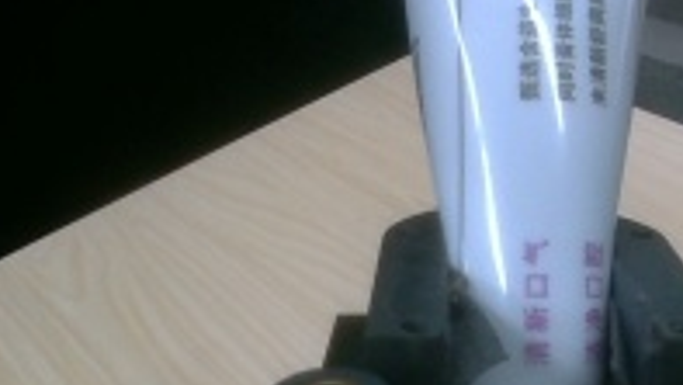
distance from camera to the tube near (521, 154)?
8.3 centimeters

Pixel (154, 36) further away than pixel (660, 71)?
no

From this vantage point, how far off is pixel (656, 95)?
174.2 centimeters

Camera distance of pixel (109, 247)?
49.4 centimeters

